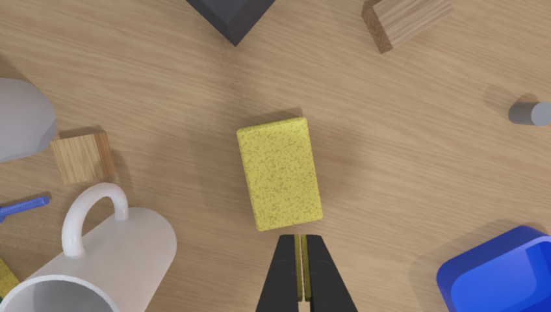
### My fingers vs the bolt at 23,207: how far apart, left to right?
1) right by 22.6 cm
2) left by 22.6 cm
2)

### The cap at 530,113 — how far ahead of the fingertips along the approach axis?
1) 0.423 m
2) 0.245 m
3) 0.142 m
3)

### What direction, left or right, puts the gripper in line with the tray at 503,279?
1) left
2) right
2)

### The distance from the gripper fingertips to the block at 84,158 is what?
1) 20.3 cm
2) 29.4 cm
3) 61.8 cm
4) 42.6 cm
1)

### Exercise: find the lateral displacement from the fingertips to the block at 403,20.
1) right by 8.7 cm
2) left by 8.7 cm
1)

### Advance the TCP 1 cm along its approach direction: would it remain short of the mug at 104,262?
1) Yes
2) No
1)

